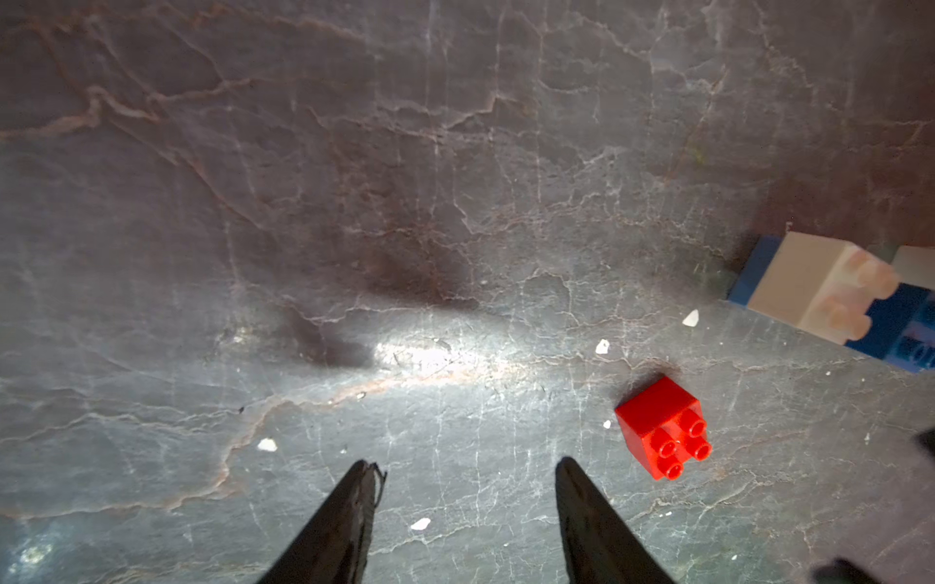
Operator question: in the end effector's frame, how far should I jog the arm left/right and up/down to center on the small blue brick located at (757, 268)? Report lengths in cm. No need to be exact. The sideways and vertical offset from the gripper's axis to the small blue brick located at (757, 268) is 13 centimetres right and 3 centimetres up.
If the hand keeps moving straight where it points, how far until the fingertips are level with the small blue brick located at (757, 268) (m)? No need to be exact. It's 0.07 metres.
